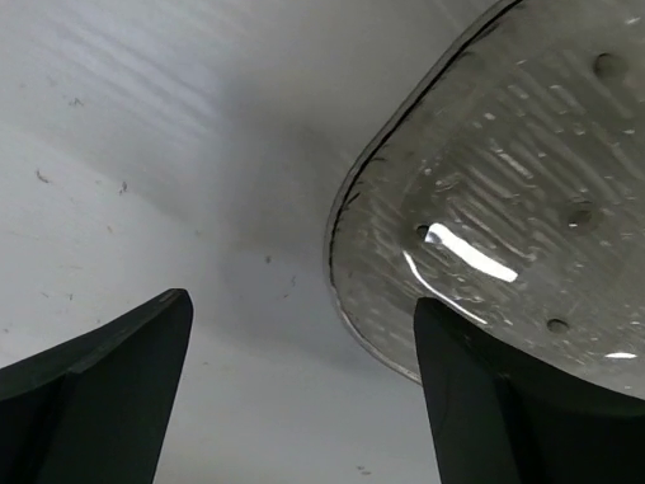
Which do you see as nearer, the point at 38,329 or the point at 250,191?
the point at 250,191

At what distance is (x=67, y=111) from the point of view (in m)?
0.141

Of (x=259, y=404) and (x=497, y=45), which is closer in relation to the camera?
(x=497, y=45)

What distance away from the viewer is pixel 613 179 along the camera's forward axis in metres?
0.142

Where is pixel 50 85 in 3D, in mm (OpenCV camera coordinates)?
(-75, -43, 137)

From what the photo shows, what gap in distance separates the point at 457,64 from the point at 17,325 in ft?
0.613

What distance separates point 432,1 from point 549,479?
0.104 metres

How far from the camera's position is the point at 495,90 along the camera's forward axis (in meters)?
0.130

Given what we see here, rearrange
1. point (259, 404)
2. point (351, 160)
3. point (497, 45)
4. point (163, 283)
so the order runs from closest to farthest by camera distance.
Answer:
point (497, 45), point (351, 160), point (163, 283), point (259, 404)

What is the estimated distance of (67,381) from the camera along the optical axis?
8.0 centimetres

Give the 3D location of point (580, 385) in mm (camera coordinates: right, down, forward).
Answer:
(42, 23, 80)

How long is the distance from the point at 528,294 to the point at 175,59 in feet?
0.432

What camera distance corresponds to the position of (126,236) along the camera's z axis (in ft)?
0.542

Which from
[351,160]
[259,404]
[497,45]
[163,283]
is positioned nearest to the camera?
[497,45]

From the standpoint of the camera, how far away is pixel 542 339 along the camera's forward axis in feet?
0.588

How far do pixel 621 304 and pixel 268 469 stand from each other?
173 millimetres

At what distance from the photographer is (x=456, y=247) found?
159 mm

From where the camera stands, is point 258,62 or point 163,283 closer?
point 258,62

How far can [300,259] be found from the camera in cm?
16.6

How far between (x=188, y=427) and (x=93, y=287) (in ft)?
0.280

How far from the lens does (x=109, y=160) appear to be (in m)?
0.149

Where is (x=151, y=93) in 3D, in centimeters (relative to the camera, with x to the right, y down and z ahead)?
(-4.7, -4.1, 13.6)
